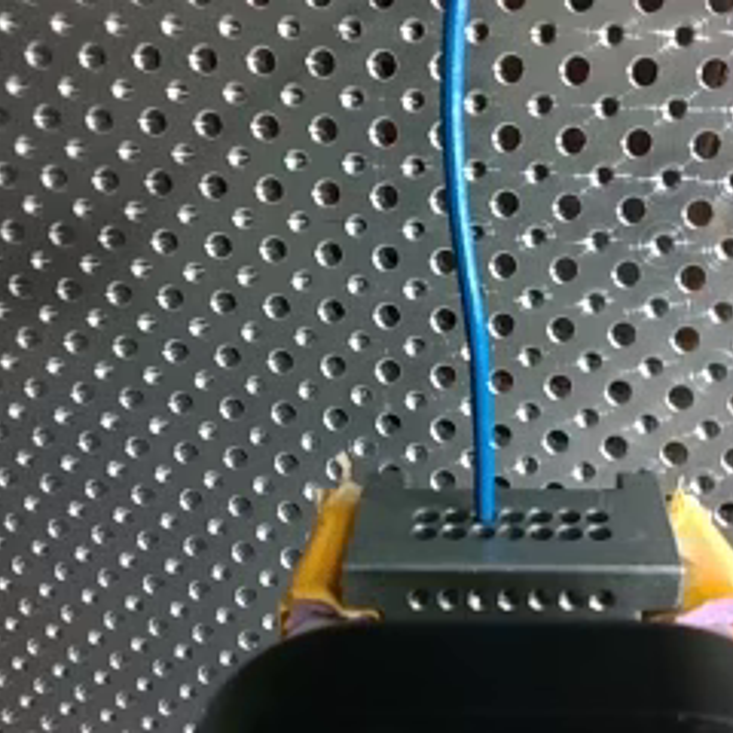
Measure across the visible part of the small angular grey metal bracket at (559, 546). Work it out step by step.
Actual size ≈ 4.3 cm
Edge pixels: (349, 546), (676, 546)
Apparent size = 676 - 349 = 327 px
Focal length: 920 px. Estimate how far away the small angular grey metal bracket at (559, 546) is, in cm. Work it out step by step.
Depth = focal length · actual size / apparent size = 920 · 4.3 / 327 = 12.1 cm
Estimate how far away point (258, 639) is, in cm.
37.5
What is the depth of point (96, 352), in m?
0.340
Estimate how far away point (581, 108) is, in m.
0.277
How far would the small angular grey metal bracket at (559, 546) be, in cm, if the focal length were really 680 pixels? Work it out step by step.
Depth = focal length · actual size / apparent size = 680 · 4.3 / 327 = 8.9 cm
